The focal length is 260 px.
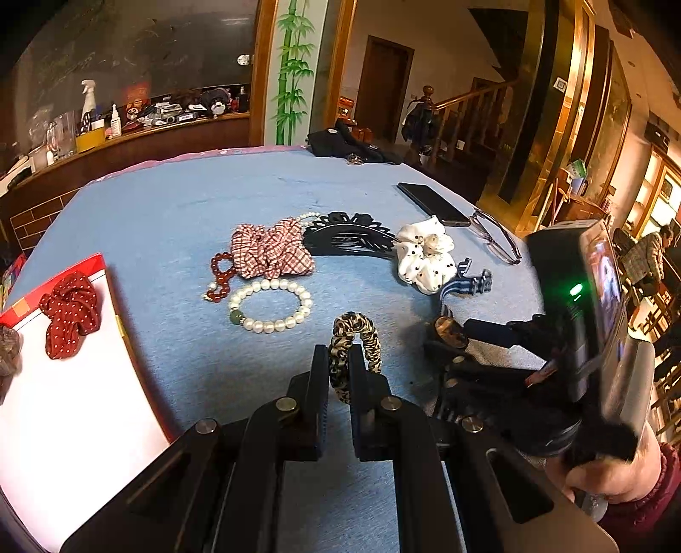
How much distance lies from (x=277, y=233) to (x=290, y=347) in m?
0.119

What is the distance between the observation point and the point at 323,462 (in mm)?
138

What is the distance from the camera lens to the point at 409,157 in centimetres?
295.1

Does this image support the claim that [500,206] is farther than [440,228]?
Yes

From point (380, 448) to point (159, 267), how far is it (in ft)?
0.926

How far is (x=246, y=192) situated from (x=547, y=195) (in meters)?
2.047

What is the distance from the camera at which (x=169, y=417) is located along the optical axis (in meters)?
0.136

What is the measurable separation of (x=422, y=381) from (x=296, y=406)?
0.145 meters

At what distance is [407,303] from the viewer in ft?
0.841

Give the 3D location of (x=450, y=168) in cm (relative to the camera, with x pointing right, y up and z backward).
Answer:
(132.5, 138.1, -266.9)

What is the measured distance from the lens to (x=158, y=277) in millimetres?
230

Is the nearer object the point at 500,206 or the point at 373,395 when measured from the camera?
the point at 373,395

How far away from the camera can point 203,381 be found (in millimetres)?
165

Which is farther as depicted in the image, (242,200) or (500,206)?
(500,206)

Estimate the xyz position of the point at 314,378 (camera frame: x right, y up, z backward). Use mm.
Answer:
(-9, -35, -93)

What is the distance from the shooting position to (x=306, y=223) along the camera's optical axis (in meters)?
0.341

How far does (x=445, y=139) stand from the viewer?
269.6 cm
